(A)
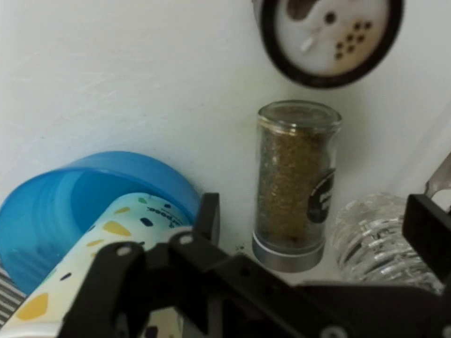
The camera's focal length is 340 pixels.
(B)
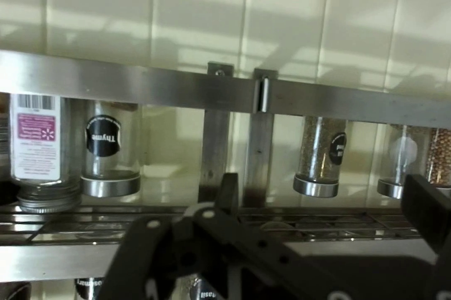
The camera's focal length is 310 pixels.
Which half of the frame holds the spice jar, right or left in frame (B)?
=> right
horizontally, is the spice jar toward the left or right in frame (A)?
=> right
